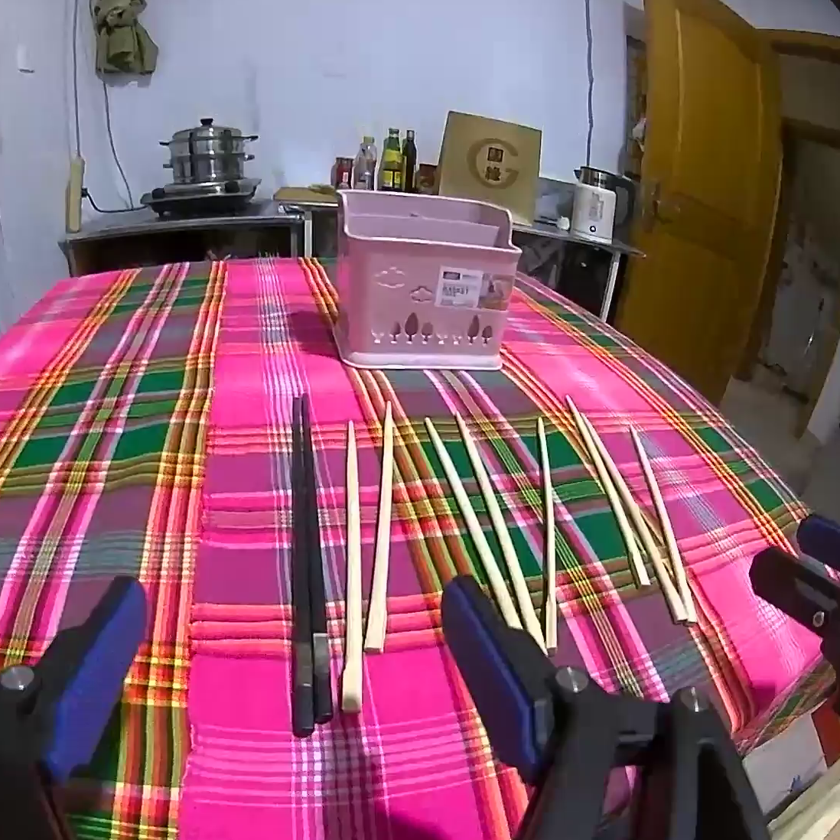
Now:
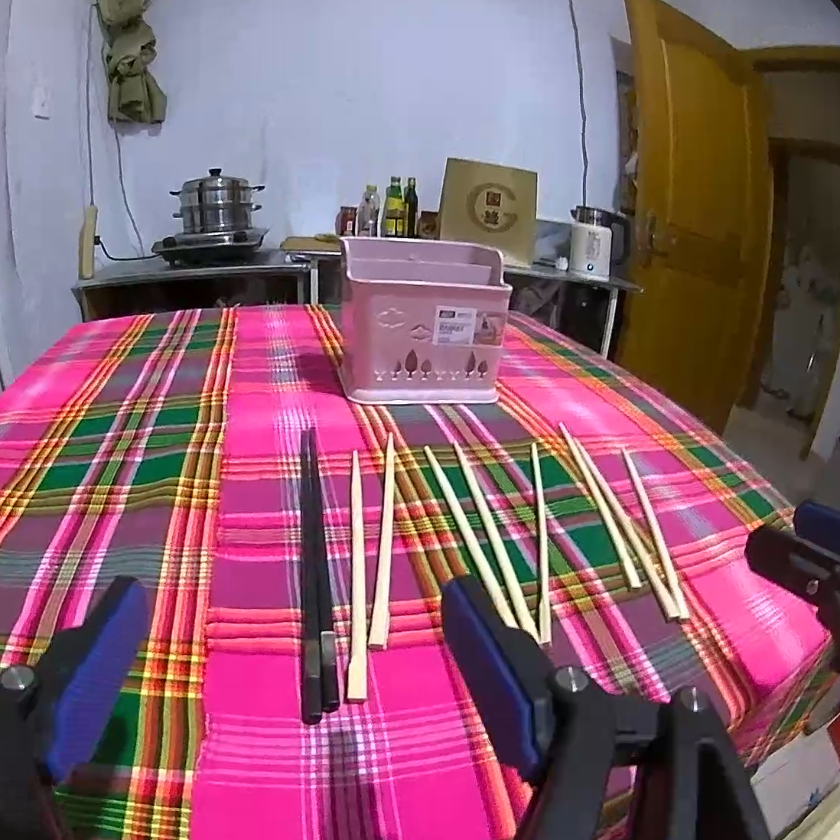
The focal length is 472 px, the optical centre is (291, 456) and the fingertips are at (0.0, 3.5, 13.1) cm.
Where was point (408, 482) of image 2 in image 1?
[408, 458]
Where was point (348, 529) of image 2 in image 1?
[343, 512]
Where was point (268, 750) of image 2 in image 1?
[257, 766]
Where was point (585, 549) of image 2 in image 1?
[593, 540]
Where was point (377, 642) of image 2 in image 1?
[373, 645]
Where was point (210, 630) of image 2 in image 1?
[194, 630]
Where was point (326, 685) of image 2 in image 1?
[318, 695]
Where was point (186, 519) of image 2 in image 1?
[168, 500]
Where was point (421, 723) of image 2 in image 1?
[418, 736]
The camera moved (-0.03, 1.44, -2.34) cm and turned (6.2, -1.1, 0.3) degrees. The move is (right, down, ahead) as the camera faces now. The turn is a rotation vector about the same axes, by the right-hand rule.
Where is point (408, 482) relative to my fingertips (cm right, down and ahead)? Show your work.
Same point in image 1: (408, 458)
Lens distortion: small
Without the rotation = (408, 458) rotated by (-6.2, 1.1, -0.3) degrees = (419, 509)
Parallax in y = 509 - 482 = 27 px
Pixels from centre = 509 - 456 = 53 px
Depth = (focal length · move down - pixels from centre · move ahead) / parallax = (472 · 1.44 - 53 · (-2.34)) / 27 = (679.68 - (-124.02)) / 27 = 803.7 / 27 = 29.8 cm
Right of the camera ≈ 7.6 cm
Down from the camera ≈ 1.7 cm
From the fingertips = (right, down, depth) - fingertips = (7.6, 1.7, 29.8) - (0.0, 3.5, 13.1) = (7.6, -1.8, 16.7) cm
Would closing now pinch that exact spot? no
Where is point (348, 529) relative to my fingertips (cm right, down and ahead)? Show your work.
Same point in image 1: (343, 512)
Lens distortion: small
Without the rotation = (343, 512) rotated by (-6.2, 1.1, -0.3) degrees = (354, 565)
Parallax in y = 565 - 529 = 36 px
Pixels from centre = 565 - 456 = 109 px
Depth = (focal length · move down - pixels from centre · move ahead) / parallax = (472 · 1.44 - 109 · (-2.34)) / 36 = (679.68 - (-255.06)) / 36 = 934.74 / 36 = 26.0 cm
Right of the camera = (x - centre x) · depth / focal length = (348 - 291) · 26.0 / 472 = 3.1 cm
Down from the camera = (y - centre y) · depth / focal length = (529 - 456) · 26.0 / 472 = 4.0 cm
From the fingertips = (right, down, depth) - fingertips = (3.1, 4.0, 26.0) - (0.0, 3.5, 13.1) = (3.1, 0.5, 12.9) cm
Would closing now pinch that exact spot? no
